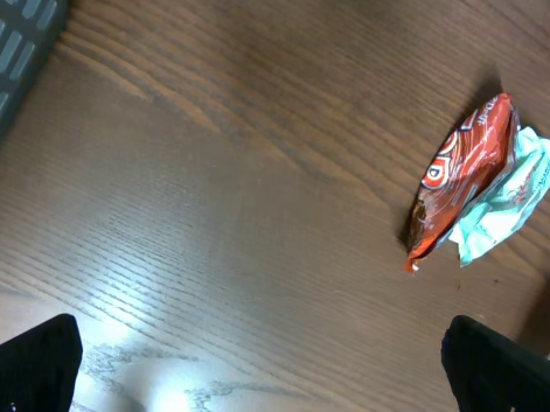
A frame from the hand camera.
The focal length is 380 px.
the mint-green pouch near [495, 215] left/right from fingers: right: 0.188m
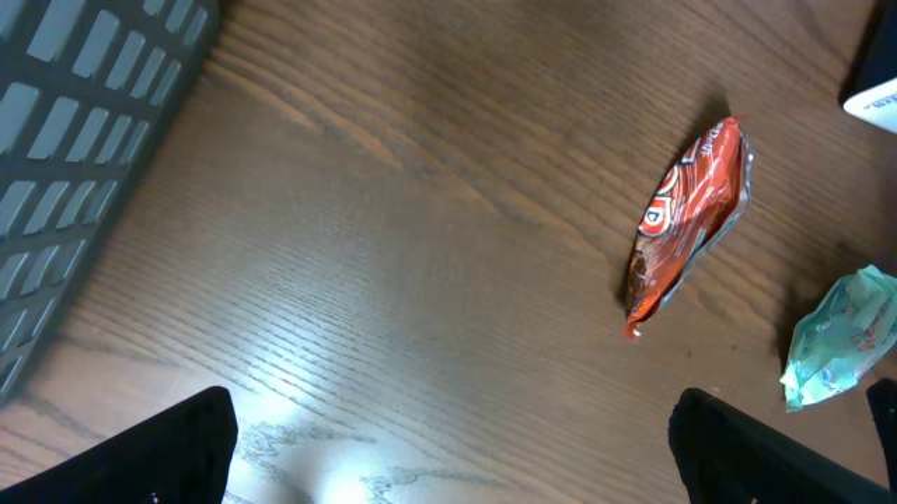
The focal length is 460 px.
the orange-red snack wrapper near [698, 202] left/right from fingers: right: 0.172m
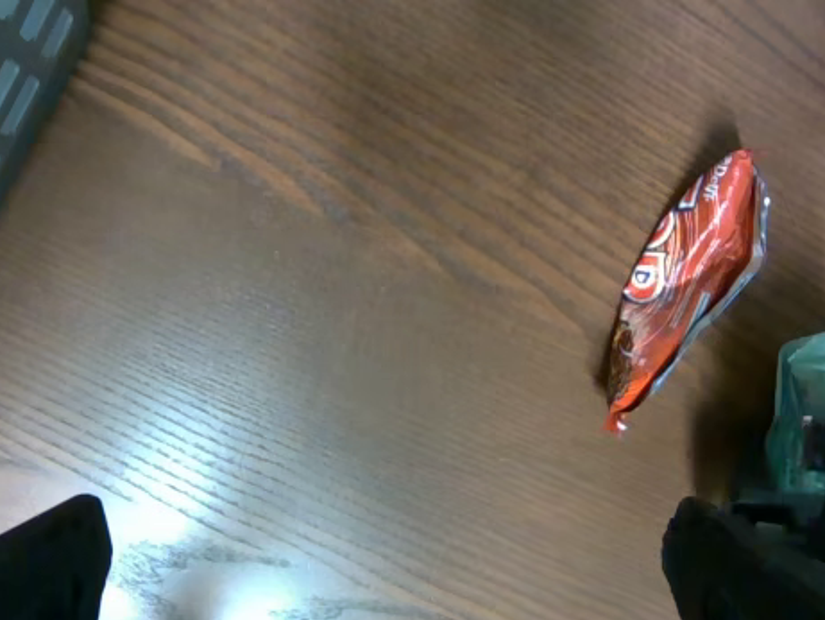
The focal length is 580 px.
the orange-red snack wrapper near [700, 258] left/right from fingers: right: 0.172m
